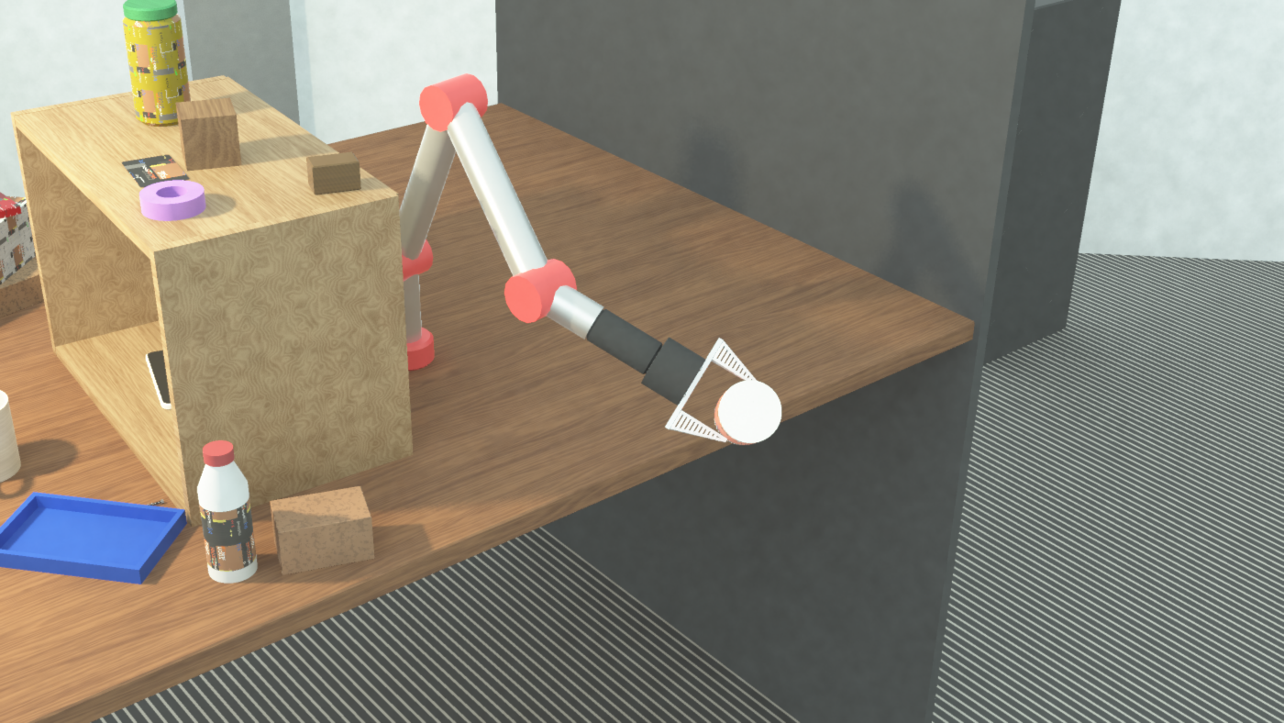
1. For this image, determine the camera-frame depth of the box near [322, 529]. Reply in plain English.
Close to 5 ft.
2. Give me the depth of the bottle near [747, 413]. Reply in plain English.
Depth: 5 ft.
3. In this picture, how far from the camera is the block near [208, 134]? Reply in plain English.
Close to 6 ft.
